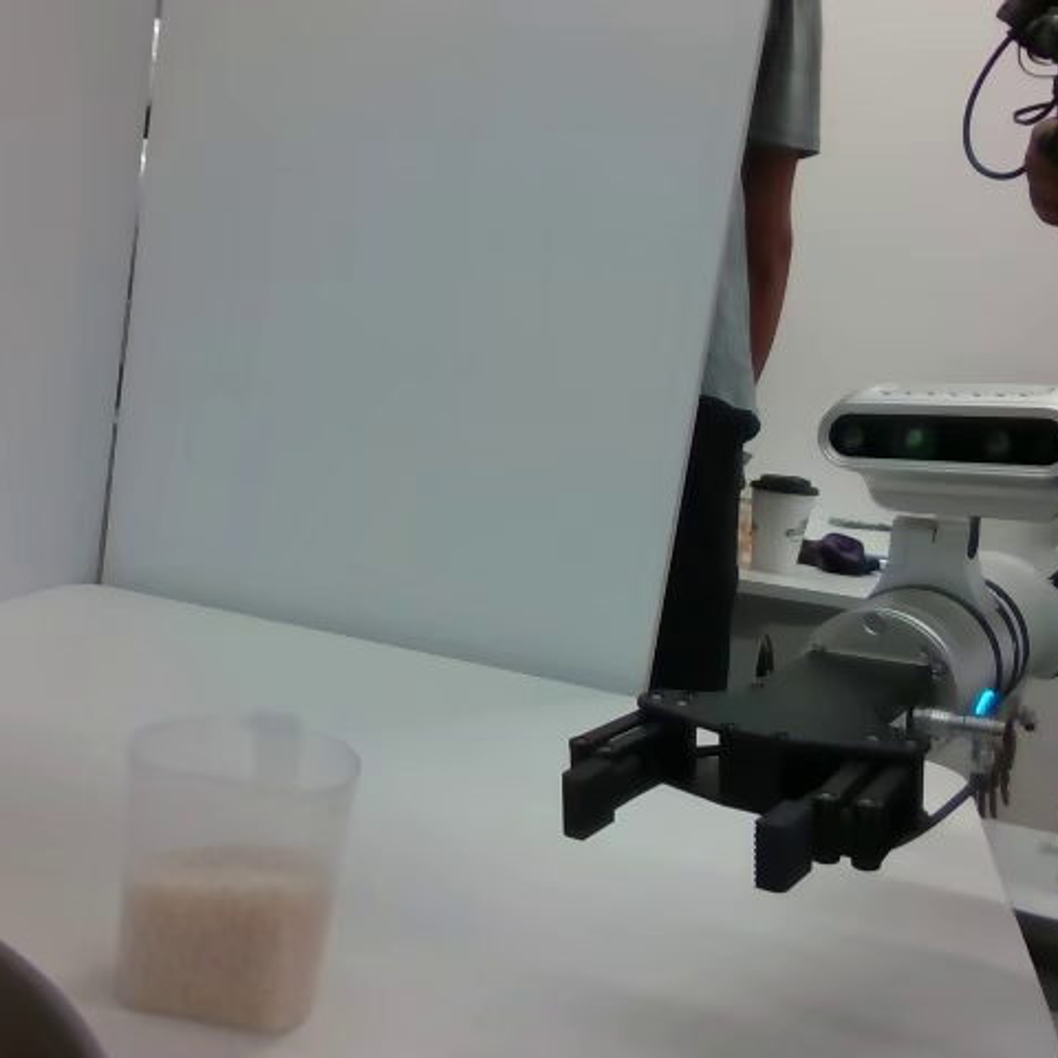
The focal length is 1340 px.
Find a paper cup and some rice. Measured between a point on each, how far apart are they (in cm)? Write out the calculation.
Paper cup: at (785, 523), depth ~ 209.3 cm
Rice: at (223, 937), depth ~ 38.9 cm
Offset across the image ~ 66.1 cm
Depth offset = 209.3 - 38.9 = 170.4 cm
Distance = sqrt(offset across the image**2 + depth offset**2) = sqrt(66.1**2 + 170.4**2) = 182.8 cm
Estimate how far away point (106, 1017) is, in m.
0.397
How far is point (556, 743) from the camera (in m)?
0.732
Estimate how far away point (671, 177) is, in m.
0.826
